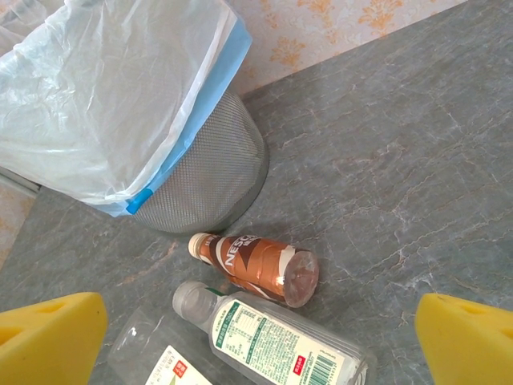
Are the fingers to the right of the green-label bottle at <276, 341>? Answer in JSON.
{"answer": false}
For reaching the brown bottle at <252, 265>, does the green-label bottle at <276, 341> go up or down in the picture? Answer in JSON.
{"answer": "up"}
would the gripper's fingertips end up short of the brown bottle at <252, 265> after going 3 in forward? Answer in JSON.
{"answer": true}
